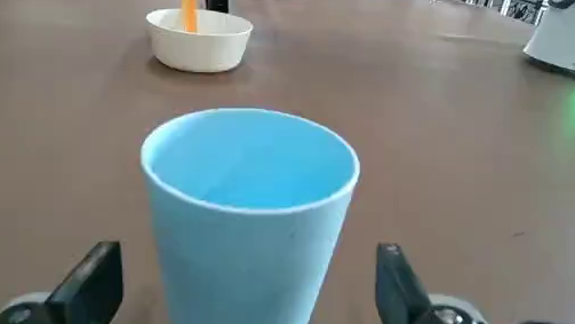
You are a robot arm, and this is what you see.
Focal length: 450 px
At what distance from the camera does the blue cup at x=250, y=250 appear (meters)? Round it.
0.13
